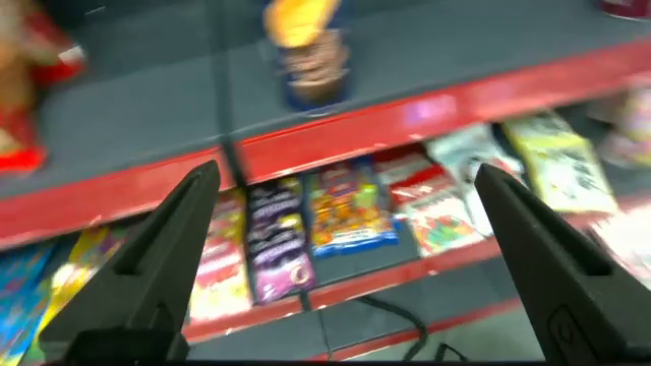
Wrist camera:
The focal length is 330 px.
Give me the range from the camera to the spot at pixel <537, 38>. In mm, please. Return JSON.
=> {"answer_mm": 319}
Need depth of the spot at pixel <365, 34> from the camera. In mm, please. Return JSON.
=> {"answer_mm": 359}
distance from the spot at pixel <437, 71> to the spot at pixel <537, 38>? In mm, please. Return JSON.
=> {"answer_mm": 108}
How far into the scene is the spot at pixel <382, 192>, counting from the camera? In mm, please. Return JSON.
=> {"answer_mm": 702}
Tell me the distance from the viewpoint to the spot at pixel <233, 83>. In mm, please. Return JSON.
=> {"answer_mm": 338}
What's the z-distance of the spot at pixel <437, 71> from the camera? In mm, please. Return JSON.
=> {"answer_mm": 305}
